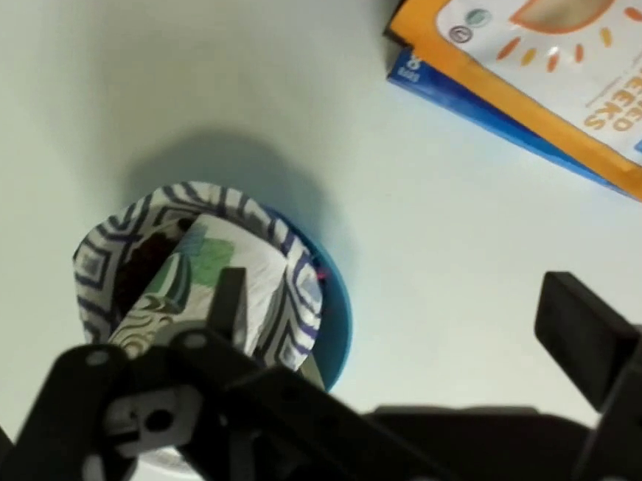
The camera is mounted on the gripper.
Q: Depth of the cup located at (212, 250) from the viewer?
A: Somewhere near 28.9 centimeters.
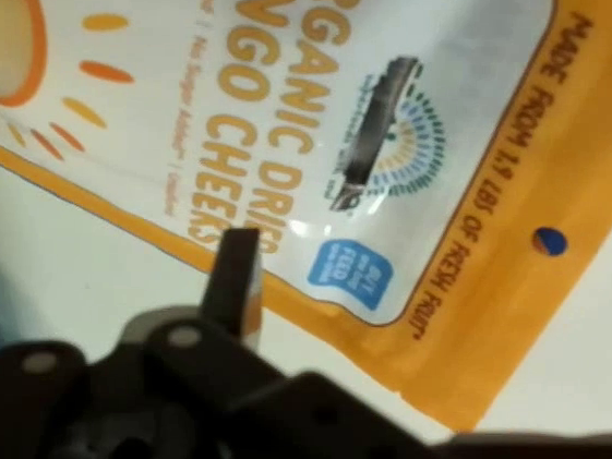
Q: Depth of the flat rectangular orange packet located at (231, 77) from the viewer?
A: Somewhere near 17.1 centimeters.
